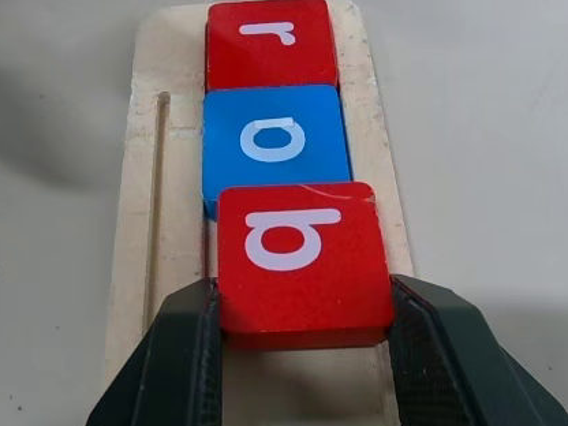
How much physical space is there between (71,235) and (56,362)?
28 millimetres

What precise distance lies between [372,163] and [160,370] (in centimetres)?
7.1

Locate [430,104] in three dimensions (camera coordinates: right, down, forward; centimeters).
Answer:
(3.4, -2.5, 13.0)

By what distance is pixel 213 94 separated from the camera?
0.126m

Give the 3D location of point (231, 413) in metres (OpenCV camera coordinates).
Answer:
(-0.009, 0.035, 0.093)

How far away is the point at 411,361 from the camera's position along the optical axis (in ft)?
0.269

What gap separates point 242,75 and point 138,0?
5.3 cm

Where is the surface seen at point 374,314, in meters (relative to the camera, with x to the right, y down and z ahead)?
(0.015, 0.017, 0.090)

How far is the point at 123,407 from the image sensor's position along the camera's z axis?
0.206 ft

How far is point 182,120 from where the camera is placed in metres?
0.127

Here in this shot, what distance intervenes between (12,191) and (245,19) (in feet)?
0.235

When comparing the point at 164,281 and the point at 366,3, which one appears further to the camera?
the point at 366,3

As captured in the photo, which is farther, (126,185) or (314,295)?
(126,185)

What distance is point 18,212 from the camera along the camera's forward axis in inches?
4.68

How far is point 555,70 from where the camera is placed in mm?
136

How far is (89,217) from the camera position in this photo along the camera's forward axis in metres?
0.117

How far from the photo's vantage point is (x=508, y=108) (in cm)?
13.0

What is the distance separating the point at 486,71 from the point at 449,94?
0.012 meters

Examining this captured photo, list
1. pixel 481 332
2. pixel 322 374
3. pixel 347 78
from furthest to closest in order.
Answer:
1. pixel 347 78
2. pixel 322 374
3. pixel 481 332

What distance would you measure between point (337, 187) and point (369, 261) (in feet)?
0.055

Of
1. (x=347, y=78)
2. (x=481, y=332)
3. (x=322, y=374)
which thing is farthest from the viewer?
(x=347, y=78)

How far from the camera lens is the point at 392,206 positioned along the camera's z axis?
11.4 centimetres

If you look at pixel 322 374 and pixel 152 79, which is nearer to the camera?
pixel 322 374
